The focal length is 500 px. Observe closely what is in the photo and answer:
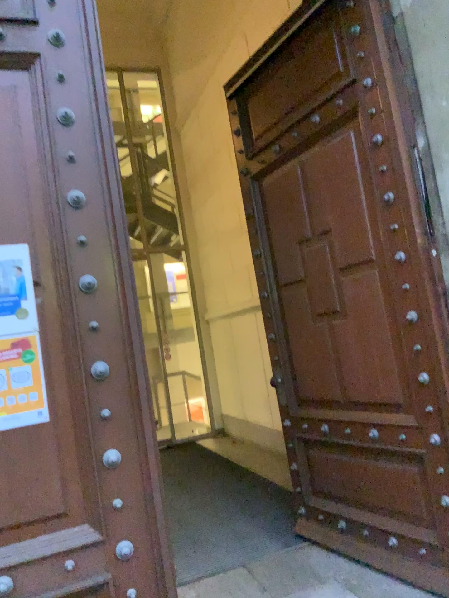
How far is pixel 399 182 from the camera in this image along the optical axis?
2.47 meters

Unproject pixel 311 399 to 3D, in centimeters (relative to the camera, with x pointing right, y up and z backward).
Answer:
(57, -70, -325)

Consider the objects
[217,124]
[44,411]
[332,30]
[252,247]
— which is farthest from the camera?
[217,124]

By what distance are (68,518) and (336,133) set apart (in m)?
2.32

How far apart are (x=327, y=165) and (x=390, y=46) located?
2.26 feet

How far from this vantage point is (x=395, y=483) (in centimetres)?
269

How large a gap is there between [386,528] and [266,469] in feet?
6.95

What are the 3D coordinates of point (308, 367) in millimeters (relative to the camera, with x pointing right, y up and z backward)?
(552, -481, -3227)

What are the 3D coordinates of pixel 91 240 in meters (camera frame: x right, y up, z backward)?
(-0.47, 0.19, -1.77)

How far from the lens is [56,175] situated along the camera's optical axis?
1.76 m

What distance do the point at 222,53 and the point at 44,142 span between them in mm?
2406

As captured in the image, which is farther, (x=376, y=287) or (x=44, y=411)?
(x=376, y=287)

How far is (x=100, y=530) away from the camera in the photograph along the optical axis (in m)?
1.68

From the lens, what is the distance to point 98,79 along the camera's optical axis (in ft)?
6.12

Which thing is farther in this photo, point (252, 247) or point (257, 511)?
point (257, 511)

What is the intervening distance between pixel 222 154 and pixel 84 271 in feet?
8.25

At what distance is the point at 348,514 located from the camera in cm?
300

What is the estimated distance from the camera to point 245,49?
3451 mm

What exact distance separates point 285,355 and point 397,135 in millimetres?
1586

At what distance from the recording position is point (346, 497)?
9.91ft

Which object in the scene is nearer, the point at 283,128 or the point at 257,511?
the point at 283,128

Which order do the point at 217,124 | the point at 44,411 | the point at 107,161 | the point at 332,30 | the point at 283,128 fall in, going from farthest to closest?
the point at 217,124, the point at 283,128, the point at 332,30, the point at 107,161, the point at 44,411

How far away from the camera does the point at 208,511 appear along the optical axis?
4.08m
